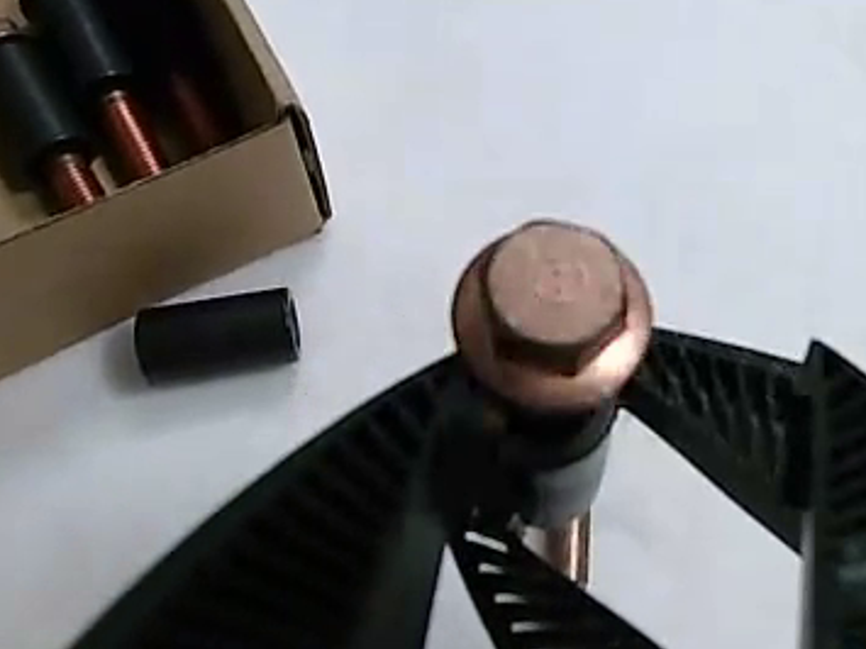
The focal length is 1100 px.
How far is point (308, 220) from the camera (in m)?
0.28
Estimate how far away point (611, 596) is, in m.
0.24
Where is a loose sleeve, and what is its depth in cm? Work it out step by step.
Pixel: (215, 337)
Endpoints: (135, 350), (299, 325)
Span in pixels = sqrt((299 - 135)**2 + (350 - 325)**2) = 166 px
Real span ~ 3.8 cm
Distance from the camera = focal length * real span / span in pixels = 1100 * 3.8 / 166 = 25.2 cm
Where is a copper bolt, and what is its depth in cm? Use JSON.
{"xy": [554, 301], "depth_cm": 11.3}
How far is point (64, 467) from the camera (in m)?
0.25
